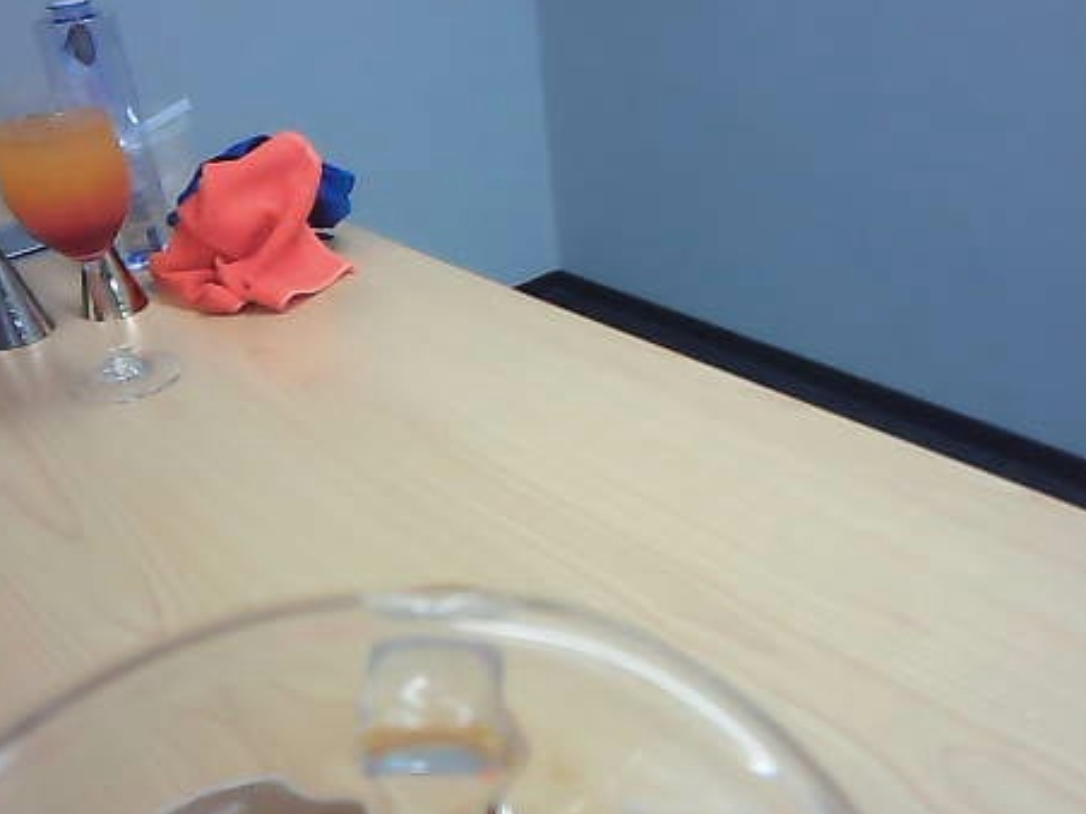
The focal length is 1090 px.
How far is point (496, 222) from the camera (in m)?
2.549
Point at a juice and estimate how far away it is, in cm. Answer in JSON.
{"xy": [61, 169], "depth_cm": 67.1}
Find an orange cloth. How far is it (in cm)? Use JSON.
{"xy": [243, 248], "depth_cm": 87.3}
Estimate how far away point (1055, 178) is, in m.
1.627
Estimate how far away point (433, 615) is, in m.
0.527
